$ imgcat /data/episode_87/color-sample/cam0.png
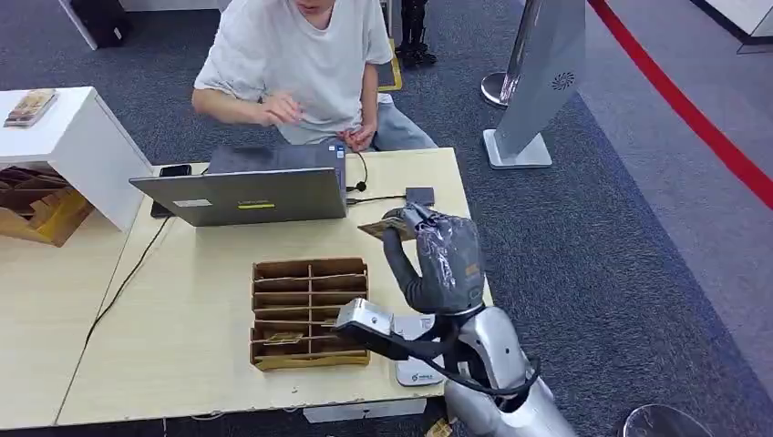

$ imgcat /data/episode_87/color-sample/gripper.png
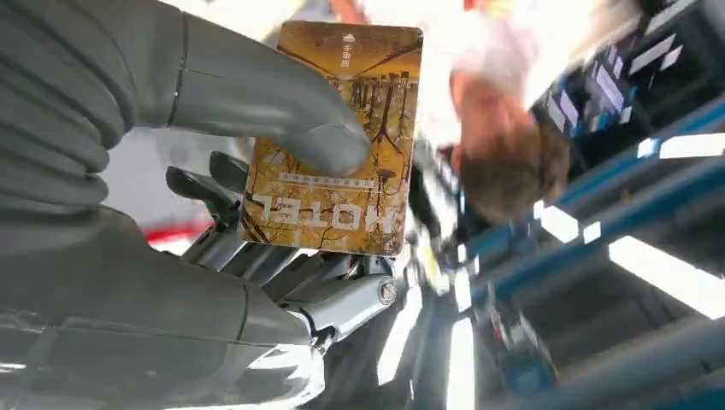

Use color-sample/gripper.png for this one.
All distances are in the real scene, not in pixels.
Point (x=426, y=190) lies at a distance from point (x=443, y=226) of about 0.22 m.
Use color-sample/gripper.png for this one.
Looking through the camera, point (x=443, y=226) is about 2.01 m away.
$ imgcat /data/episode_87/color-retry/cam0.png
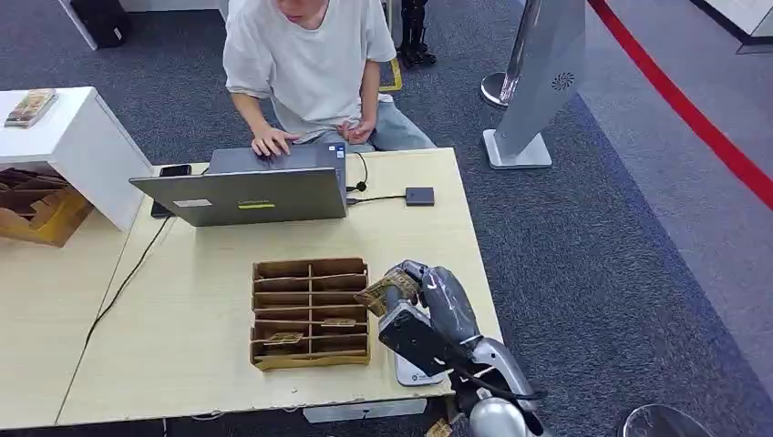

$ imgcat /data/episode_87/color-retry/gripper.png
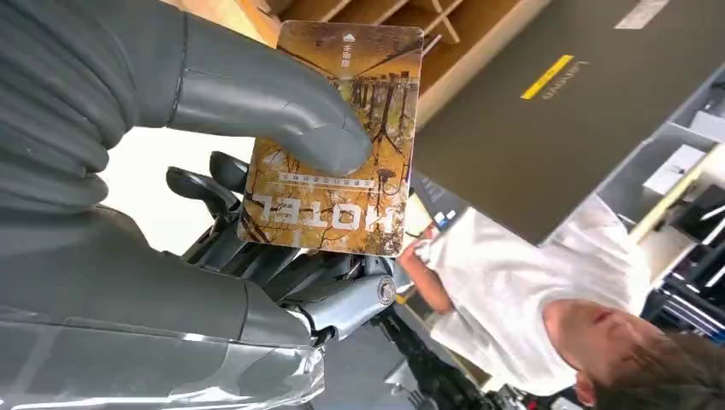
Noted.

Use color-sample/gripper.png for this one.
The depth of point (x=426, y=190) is 2.05 m.
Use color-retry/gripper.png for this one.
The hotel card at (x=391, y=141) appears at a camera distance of 0.12 m.
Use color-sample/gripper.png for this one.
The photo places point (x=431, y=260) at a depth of 2.11 m.
